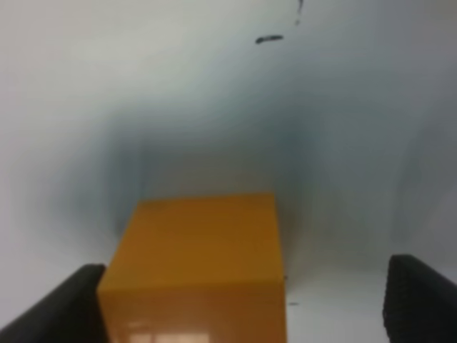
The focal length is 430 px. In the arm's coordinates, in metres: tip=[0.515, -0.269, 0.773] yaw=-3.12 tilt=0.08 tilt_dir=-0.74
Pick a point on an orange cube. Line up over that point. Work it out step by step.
Orange cube: pixel (196, 264)
Going straight down, the gripper lands at: (239, 280)
Gap right in the image ~ -0.011 m
Gap up in the image ~ 0.016 m
Image right, in the arm's axes = (cos(yaw), sin(yaw)) = (cos(-3.12), sin(-3.12)) = (-1.000, -0.022)
Image up, in the arm's axes = (-sin(yaw), cos(yaw)) = (0.022, -1.000)
Move = gap right * image right + gap up * image up = -0.011 * (-1.000, -0.022) + 0.016 * (0.022, -1.000) = (0.011, -0.016) m
New position = tip + move = (0.515, -0.269) + (0.011, -0.016) = (0.526, -0.285) m
Length of the move = sqrt(0.011**2 + (-0.016)**2) = 0.019 m
Lined up to begin with (within 0.02 m)? 0.019 < 0.02, so yes
